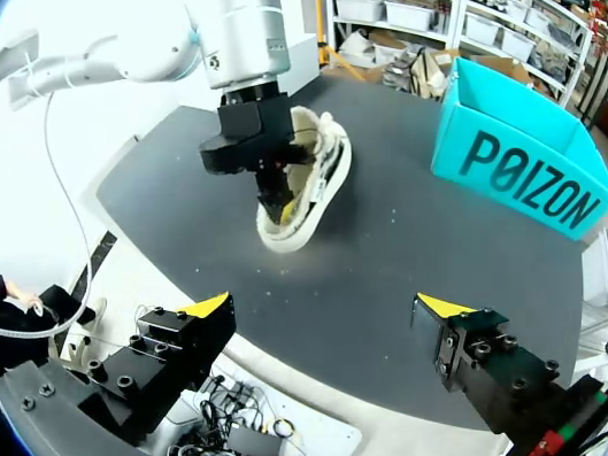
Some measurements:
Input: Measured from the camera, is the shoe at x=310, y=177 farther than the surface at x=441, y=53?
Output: Nope
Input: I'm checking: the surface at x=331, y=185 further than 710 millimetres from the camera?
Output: Nope
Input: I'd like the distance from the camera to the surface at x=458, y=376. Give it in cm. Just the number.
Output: 6.1
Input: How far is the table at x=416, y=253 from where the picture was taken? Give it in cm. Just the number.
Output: 32.5
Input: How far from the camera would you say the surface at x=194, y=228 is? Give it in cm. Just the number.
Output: 39.5
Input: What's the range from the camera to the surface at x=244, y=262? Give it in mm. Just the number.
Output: 352
